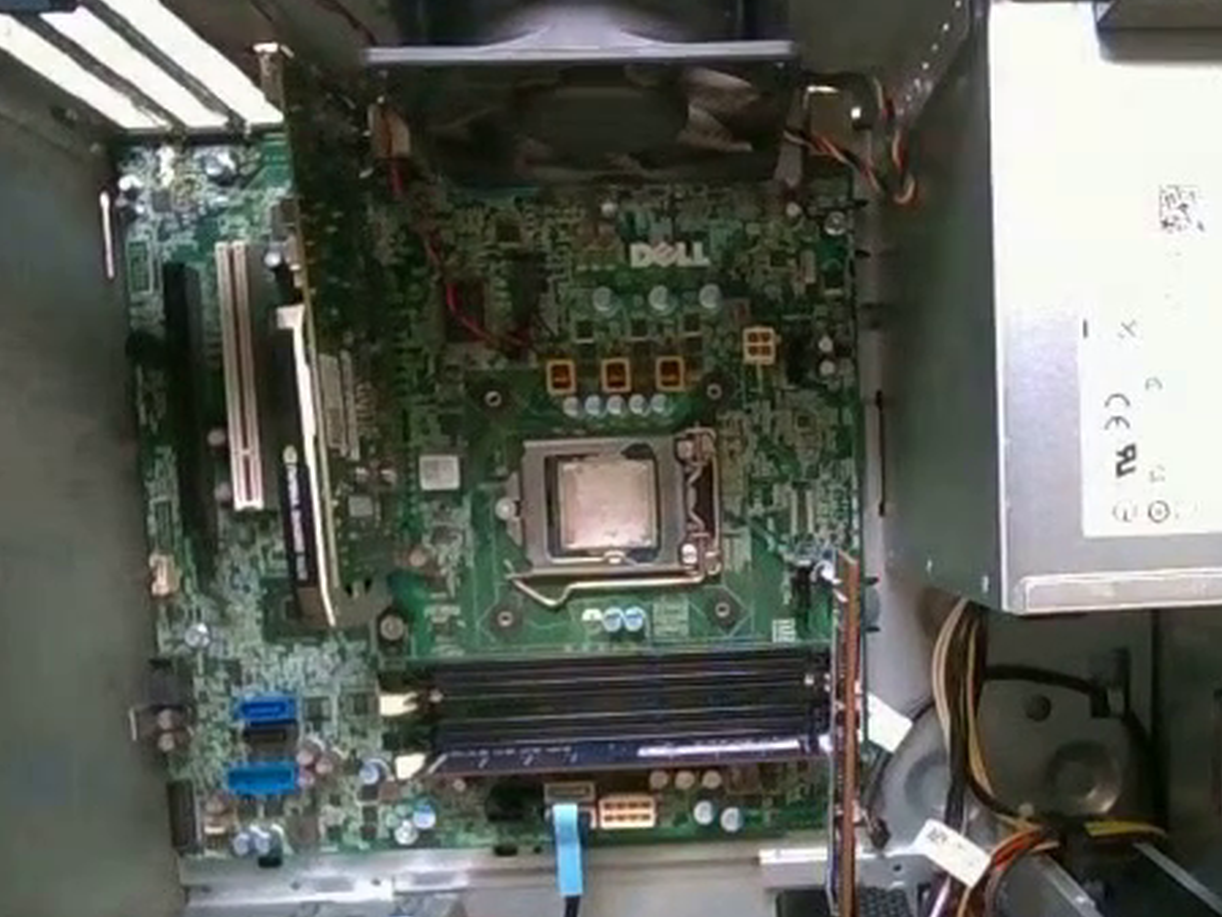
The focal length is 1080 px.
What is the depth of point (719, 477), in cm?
36.9
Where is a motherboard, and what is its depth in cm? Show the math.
Pixel: (499, 463)
Opposite edges: (144, 480), (857, 455)
Size in the image = √((857 − 144)² + (480 − 455)²) = 713 px
True size ≈ 24.3 cm
Distance from the camera = focal length × true size ÷ size in the image = 1080 × 24.3 ÷ 713 = 36.8 cm
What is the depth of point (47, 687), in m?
0.311
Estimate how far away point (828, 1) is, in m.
0.248
